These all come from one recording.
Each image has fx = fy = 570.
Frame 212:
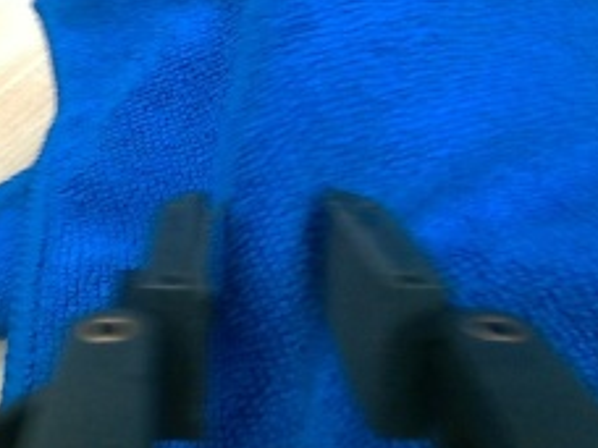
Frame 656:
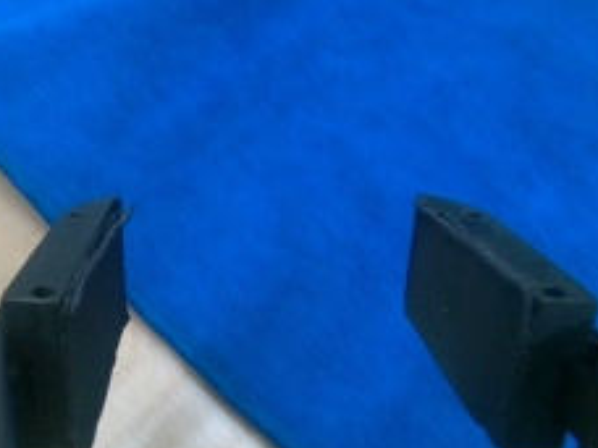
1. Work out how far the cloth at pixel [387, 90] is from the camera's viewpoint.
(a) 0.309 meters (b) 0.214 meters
(b) 0.214 meters
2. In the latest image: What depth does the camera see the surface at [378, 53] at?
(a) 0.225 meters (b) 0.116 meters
(a) 0.225 meters
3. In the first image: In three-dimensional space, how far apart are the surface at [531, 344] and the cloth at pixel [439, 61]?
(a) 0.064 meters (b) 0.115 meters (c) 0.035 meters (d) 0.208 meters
(a) 0.064 meters
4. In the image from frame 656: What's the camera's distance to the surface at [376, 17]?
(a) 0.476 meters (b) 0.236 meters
(b) 0.236 meters
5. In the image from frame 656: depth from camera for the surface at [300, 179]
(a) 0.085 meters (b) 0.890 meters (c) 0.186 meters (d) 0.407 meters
(c) 0.186 meters
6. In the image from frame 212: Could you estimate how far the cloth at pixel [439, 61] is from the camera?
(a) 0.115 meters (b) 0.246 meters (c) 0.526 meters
(a) 0.115 meters
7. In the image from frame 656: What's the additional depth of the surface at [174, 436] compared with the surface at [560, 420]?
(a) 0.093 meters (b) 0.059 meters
(b) 0.059 meters
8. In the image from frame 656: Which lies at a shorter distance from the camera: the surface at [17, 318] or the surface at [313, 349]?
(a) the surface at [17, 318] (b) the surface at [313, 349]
(a) the surface at [17, 318]
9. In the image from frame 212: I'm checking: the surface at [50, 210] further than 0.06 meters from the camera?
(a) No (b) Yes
(b) Yes
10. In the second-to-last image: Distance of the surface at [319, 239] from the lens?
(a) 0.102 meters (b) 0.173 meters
(a) 0.102 meters
